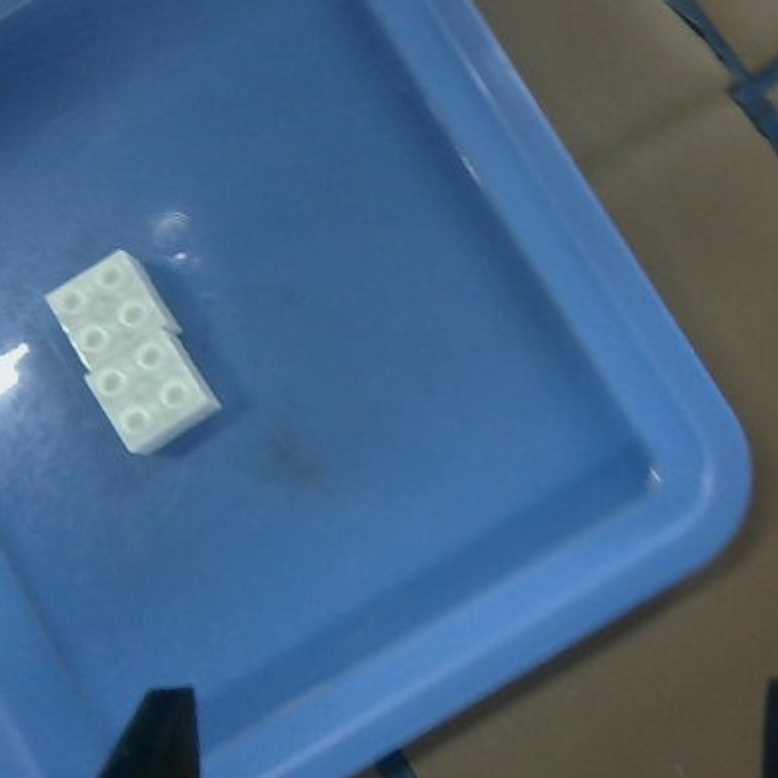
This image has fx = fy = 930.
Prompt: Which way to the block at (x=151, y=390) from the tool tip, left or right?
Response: left

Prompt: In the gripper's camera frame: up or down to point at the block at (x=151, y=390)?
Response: up

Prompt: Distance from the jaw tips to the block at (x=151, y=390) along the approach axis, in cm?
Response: 15.5 centimeters

